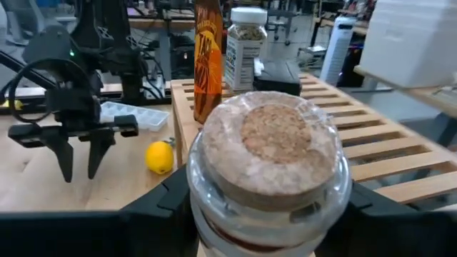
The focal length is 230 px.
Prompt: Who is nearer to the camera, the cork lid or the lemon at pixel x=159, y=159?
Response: The nearer to the camera, of the cork lid and the lemon at pixel x=159, y=159, is the cork lid.

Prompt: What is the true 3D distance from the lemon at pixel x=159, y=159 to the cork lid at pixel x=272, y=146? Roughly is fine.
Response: Going straight from the lemon at pixel x=159, y=159 to the cork lid at pixel x=272, y=146 covers 37 cm.

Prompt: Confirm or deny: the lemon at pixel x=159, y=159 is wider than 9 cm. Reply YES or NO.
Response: NO.

